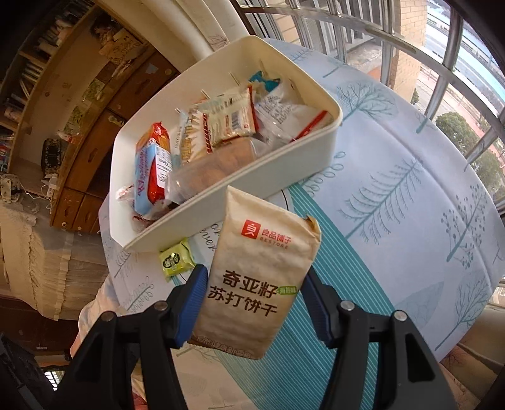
Q1. Starting your eye at the tan cracker pack in the image and moving it to the small yellow-green packet at <175, 258>, does your gaze move right or left?
A1. Left

Q2. Should the operator aim the camera further left or right to frame the small yellow-green packet at <175, 258> in the middle?
A2. Left

Q3. Is it true that the tan cracker pack is closer to the camera than the small yellow-green packet at <175, 258>?
A3. Yes

